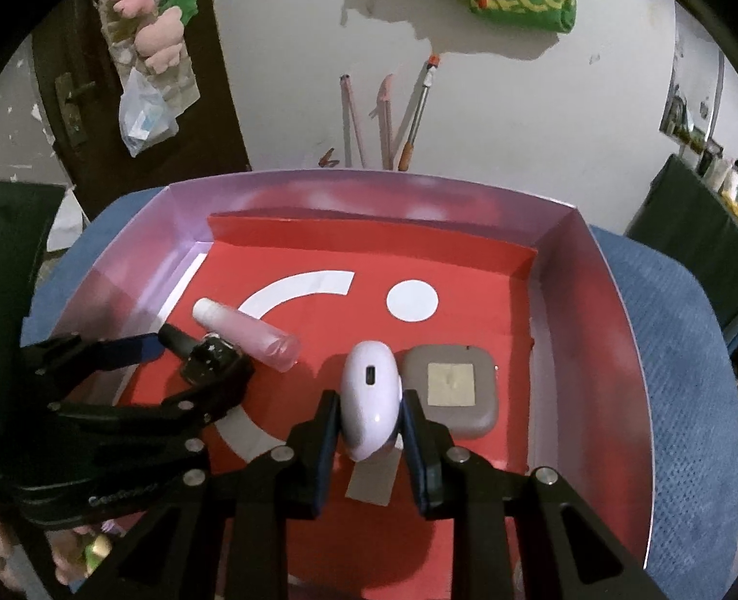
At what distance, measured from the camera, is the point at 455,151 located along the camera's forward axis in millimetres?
1015

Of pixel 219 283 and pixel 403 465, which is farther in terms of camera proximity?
pixel 219 283

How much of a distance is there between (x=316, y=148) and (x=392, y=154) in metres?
0.336

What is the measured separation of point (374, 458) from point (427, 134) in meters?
1.152

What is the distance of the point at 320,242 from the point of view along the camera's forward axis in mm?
219

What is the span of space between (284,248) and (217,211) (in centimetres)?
7.0

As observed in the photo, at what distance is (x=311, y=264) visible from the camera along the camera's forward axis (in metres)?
0.216

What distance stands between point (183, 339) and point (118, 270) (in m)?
0.096

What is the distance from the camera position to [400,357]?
164 mm

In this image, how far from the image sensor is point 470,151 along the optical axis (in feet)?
3.266

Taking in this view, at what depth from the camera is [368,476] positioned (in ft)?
0.404

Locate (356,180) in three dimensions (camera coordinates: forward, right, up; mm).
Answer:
(183, -8, 78)

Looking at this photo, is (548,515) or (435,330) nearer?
(548,515)

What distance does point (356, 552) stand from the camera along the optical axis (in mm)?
99

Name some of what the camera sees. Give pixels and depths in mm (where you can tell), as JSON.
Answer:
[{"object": "green pack", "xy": [522, 6]}, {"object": "dark door", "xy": [72, 108]}, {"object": "stained wall", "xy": [513, 147], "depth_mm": 918}]

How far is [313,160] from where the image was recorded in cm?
122.1

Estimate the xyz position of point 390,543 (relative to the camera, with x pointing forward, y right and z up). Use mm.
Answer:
(101, 10, -109)

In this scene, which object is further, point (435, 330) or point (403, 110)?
point (403, 110)
